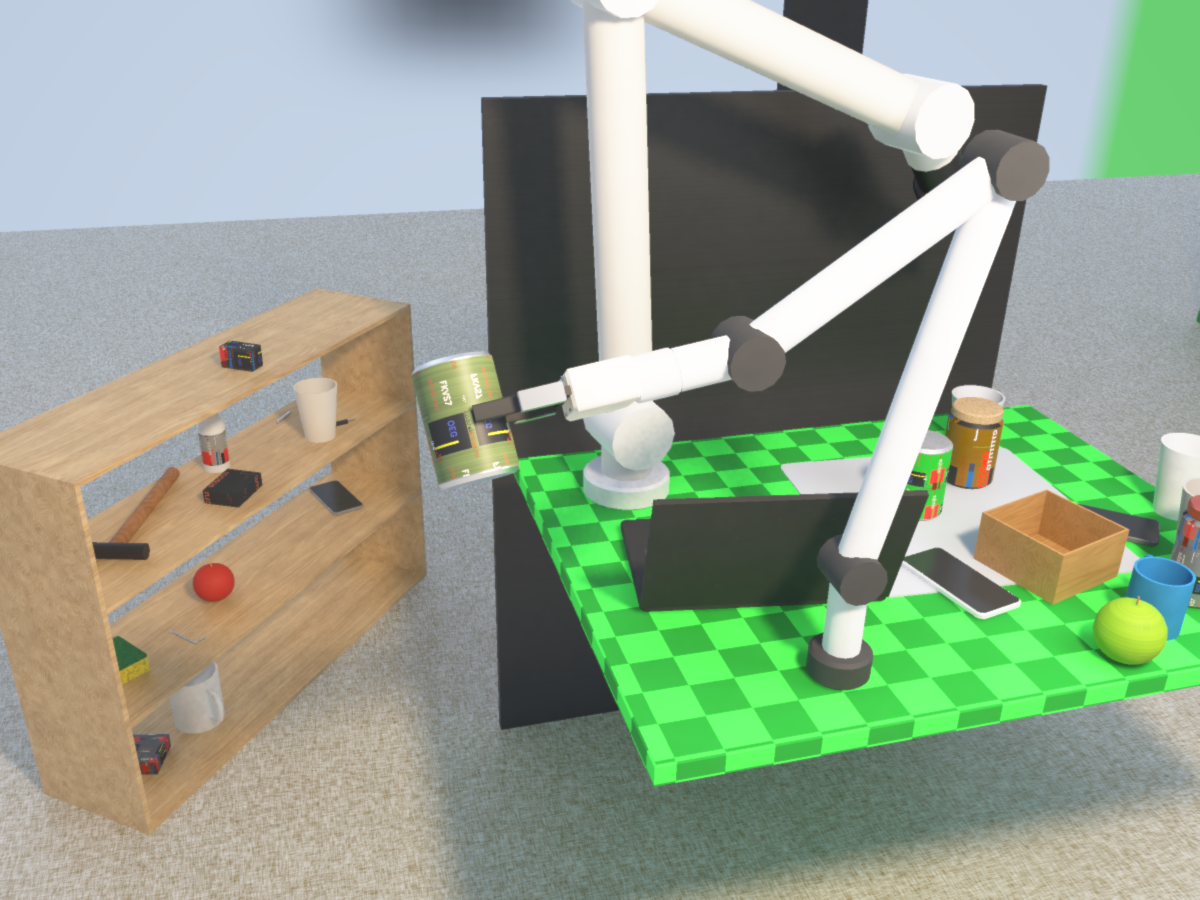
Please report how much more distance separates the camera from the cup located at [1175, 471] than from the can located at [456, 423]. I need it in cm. 58 cm
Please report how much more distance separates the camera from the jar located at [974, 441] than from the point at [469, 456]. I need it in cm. 64 cm
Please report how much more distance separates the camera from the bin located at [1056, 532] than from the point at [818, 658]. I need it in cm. 28 cm
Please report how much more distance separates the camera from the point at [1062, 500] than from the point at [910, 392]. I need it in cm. 38 cm
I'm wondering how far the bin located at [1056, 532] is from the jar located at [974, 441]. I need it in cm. 18 cm
